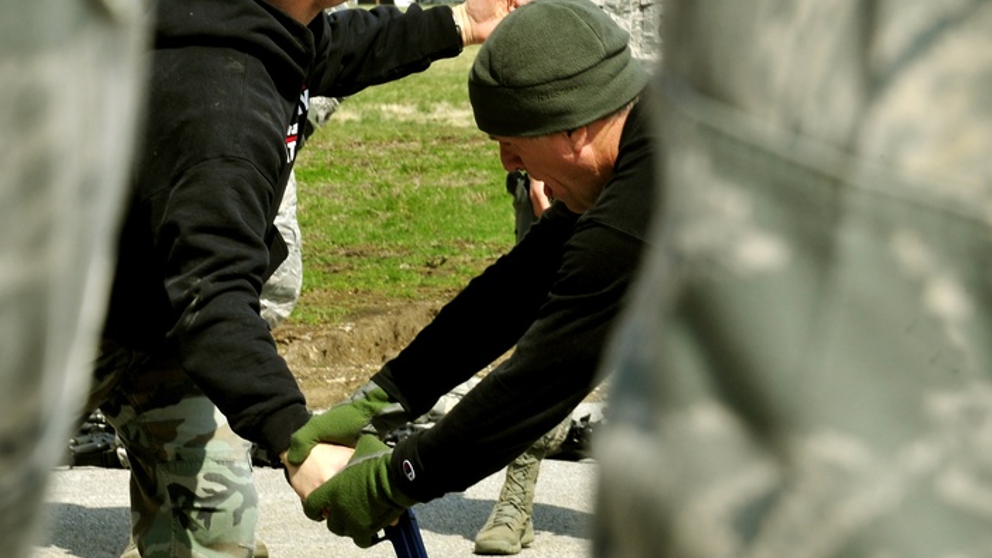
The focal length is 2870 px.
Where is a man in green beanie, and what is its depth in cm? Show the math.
Position in the image: (530, 288)
Edges: (369, 541), (623, 34)
Apparent span = sqrt((623 - 369)^2 + (541 - 34)^2) = 567 px
True span ≈ 77.7 cm
Depth = focal length * true span / apparent span = 2870 * 77.7 / 567 = 393.3 cm
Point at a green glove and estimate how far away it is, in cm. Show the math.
Position in the image: (360, 495)
Edges: (334, 533), (391, 447)
Apparent span = sqrt((391 - 334)^2 + (533 - 447)^2) = 103 px
True span ≈ 13.9 cm
Depth = focal length * true span / apparent span = 2870 * 13.9 / 103 = 387.3 cm
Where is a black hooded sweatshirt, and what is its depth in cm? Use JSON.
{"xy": [234, 168], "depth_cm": 404.5}
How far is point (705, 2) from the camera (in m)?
2.279
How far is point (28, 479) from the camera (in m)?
2.262
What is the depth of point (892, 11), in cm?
224.0
